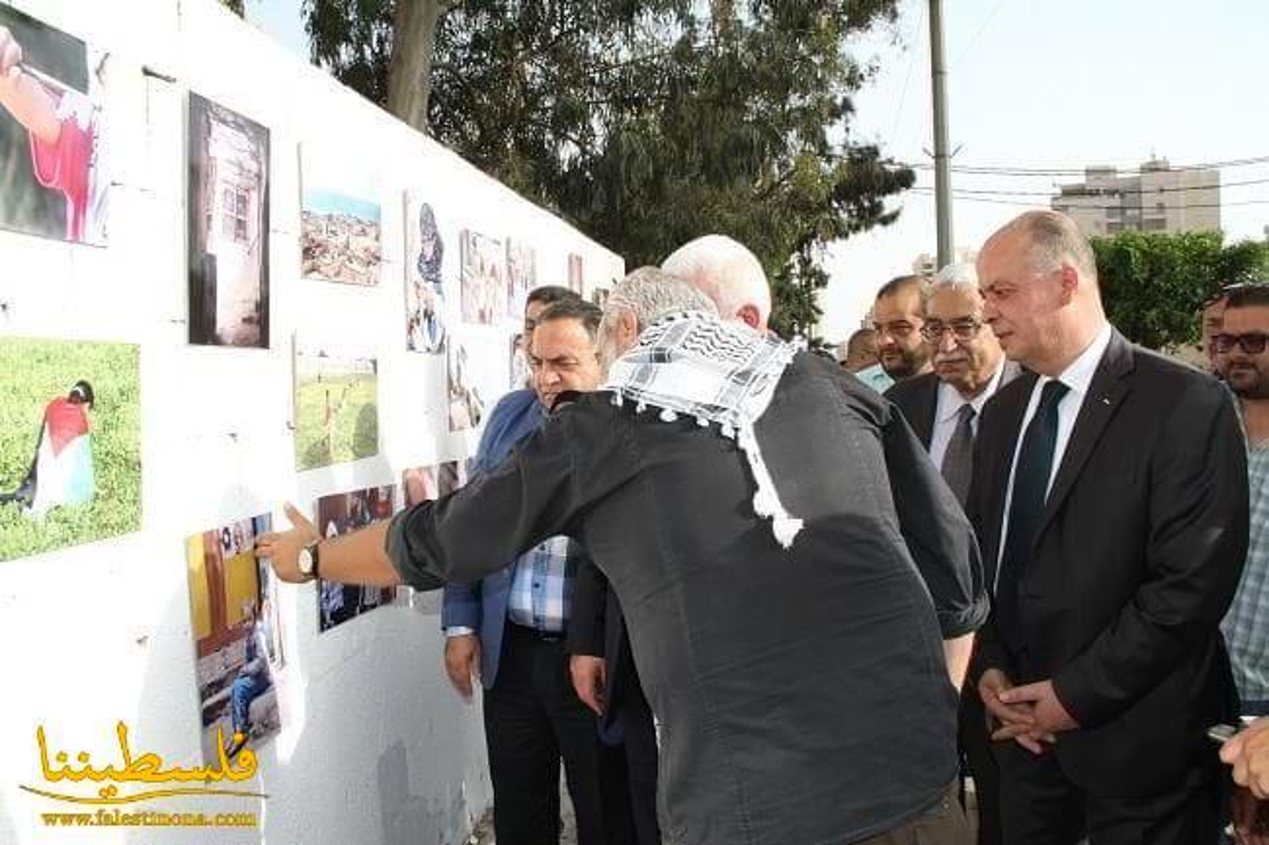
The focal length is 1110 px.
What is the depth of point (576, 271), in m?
7.191
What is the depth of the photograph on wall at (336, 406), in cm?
304.5
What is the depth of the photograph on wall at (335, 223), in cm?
310.2
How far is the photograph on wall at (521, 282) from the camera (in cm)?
531.8
